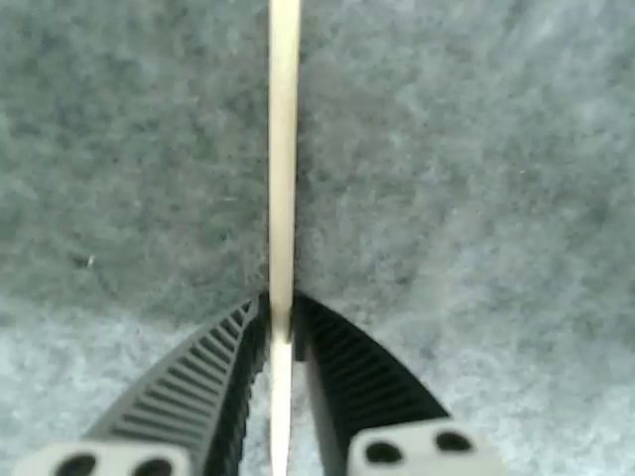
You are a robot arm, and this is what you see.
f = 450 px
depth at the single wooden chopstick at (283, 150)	11.0 cm
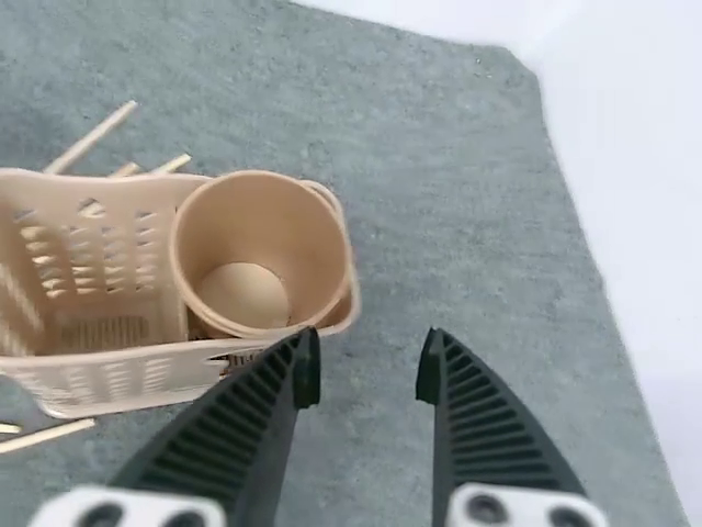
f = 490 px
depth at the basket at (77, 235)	23.4 cm
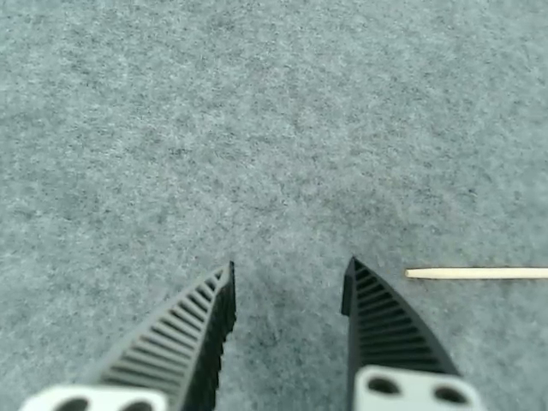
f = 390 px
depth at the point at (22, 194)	16.1 cm
